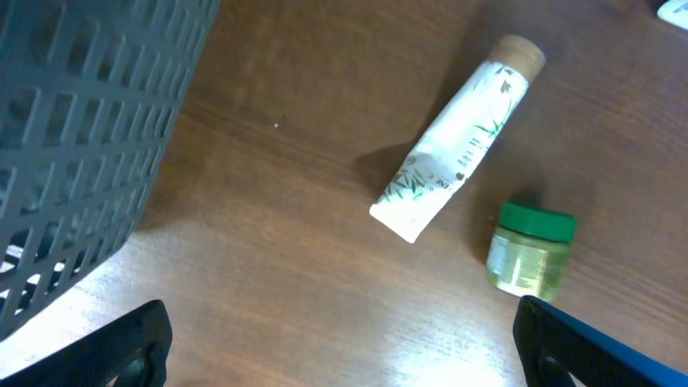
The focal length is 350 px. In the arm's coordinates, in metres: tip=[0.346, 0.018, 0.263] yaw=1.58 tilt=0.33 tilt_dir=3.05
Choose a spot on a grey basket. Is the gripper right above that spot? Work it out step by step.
Grey basket: pixel (99, 55)
Going straight down, the gripper lands at: (334, 193)
Error right in the image ≈ -0.123 m
Error up in the image ≈ 0.093 m
Image right, in the arm's axes = (cos(yaw), sin(yaw)) = (cos(1.58), sin(1.58)) = (-0.009, 1.000)
Image up, in the arm's axes = (-sin(yaw), cos(yaw)) = (-1.000, -0.009)
Move = error right * image right + error up * image up = -0.123 * (-0.009, 1.000) + 0.093 * (-1.000, -0.009) = (-0.092, -0.124) m
New position = tip + move = (0.346, 0.018) + (-0.092, -0.124) = (0.254, -0.106) m
Length of the move = sqrt((-0.092)^2 + (-0.124)^2) = 0.154 m
Lined up (within 0.02 m)? 0.154 >= 0.02, so no
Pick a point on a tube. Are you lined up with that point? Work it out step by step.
Tube: pixel (445, 156)
Going straight down, the gripper lands at: (334, 193)
Error right in the image ≈ 0.106 m
Error up in the image ≈ 0.041 m
Image right, in the arm's axes = (cos(yaw), sin(yaw)) = (cos(1.58), sin(1.58)) = (-0.009, 1.000)
Image up, in the arm's axes = (-sin(yaw), cos(yaw)) = (-1.000, -0.009)
Move = error right * image right + error up * image up = 0.106 * (-0.009, 1.000) + 0.041 * (-1.000, -0.009) = (-0.042, 0.106) m
New position = tip + move = (0.346, 0.018) + (-0.042, 0.106) = (0.304, 0.124) m
Length of the move = sqrt((-0.042)^2 + 0.106^2) = 0.114 m
Lined up (within 0.02 m)? 0.114 >= 0.02, so no
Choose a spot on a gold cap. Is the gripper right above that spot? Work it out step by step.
Gold cap: pixel (517, 53)
Going straight down, the gripper lands at: (334, 193)
Error right in the image ≈ 0.159 m
Error up in the image ≈ 0.133 m
Image right, in the arm's axes = (cos(yaw), sin(yaw)) = (cos(1.58), sin(1.58)) = (-0.009, 1.000)
Image up, in the arm's axes = (-sin(yaw), cos(yaw)) = (-1.000, -0.009)
Move = error right * image right + error up * image up = 0.159 * (-0.009, 1.000) + 0.133 * (-1.000, -0.009) = (-0.134, 0.158) m
New position = tip + move = (0.346, 0.018) + (-0.134, 0.158) = (0.212, 0.176) m
Length of the move = sqrt((-0.134)^2 + 0.158^2) = 0.207 m
Lined up (within 0.02 m)? 0.207 >= 0.02, so no
